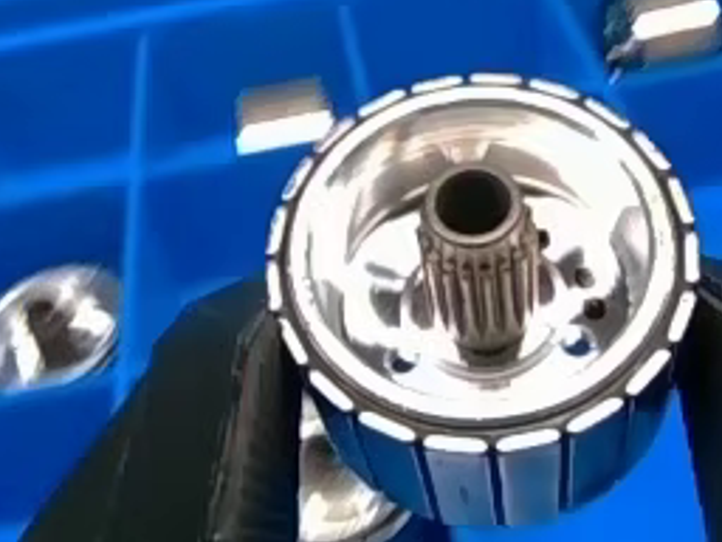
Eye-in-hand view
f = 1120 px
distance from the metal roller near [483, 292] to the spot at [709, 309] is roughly 2 centimetres
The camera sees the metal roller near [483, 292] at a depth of 9 centimetres.
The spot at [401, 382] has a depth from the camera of 10 centimetres.
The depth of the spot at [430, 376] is 10 centimetres.
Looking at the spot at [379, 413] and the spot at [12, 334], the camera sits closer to the spot at [379, 413].
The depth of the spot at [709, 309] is 9 centimetres.
